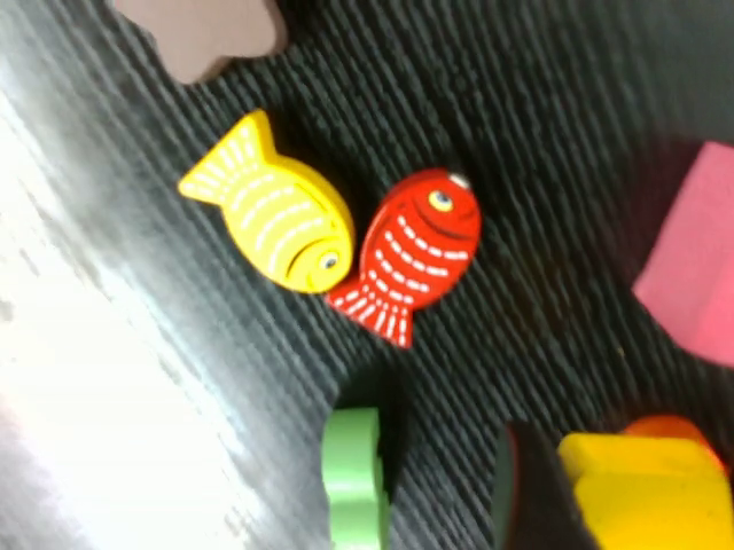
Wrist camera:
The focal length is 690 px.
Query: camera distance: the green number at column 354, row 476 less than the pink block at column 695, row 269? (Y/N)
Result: N
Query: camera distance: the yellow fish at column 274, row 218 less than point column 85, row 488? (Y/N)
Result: Y
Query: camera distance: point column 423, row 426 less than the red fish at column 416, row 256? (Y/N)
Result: N
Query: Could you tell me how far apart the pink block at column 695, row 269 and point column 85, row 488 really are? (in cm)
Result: 17.1
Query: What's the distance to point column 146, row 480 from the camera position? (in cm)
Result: 19.9
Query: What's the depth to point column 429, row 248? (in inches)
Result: 6.1
